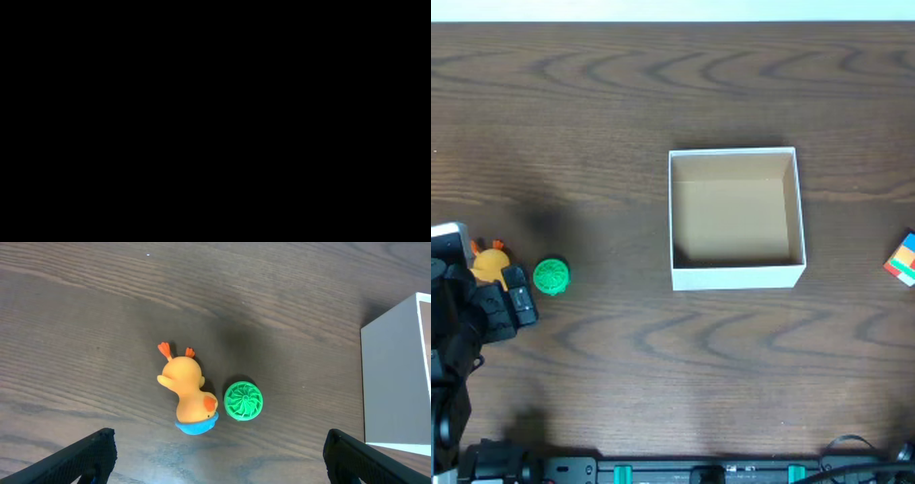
- Figure out whether the orange rubber duck at pixel (189, 386) lies left or right of the hand.
- left
- How far in the gripper's pointing direction does the orange rubber duck at pixel (189, 386) lie beyond the fingertips, in millimetres?
- about 159 millimetres
